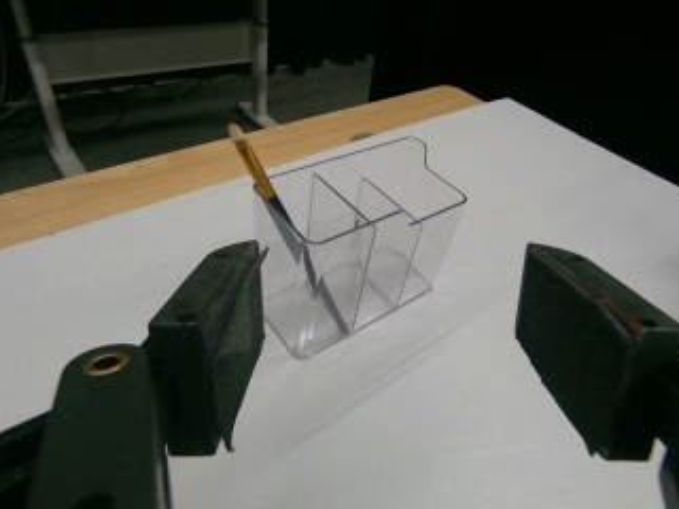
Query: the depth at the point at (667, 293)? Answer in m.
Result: Estimated at 0.391 m.
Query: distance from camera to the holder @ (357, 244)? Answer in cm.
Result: I'd say 24.7 cm.
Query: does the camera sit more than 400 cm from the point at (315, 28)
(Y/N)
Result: N
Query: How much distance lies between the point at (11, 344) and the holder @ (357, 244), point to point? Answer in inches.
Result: Best guess: 8.5 in.
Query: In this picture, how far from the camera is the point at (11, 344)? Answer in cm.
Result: Roughly 27.7 cm from the viewpoint.
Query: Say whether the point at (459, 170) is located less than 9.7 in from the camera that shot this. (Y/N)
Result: N
